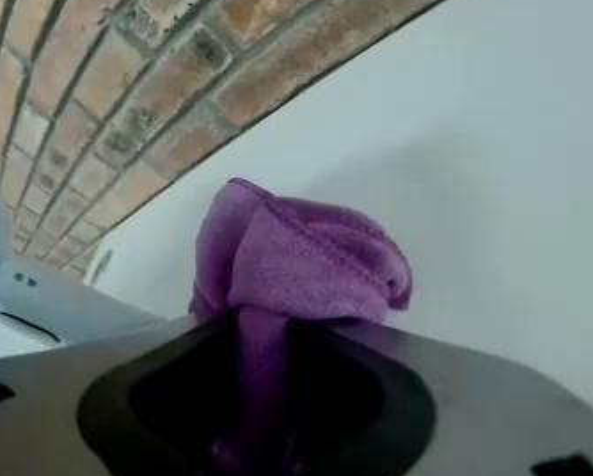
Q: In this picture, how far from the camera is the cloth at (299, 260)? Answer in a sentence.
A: I'd estimate 103 mm.
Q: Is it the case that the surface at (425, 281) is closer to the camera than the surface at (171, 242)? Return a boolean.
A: True
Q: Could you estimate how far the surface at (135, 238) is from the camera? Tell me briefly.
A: 346 mm from the camera.
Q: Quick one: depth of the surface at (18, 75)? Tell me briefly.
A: Approximately 183 mm.
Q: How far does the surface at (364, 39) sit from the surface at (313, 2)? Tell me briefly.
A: Approximately 57 mm.
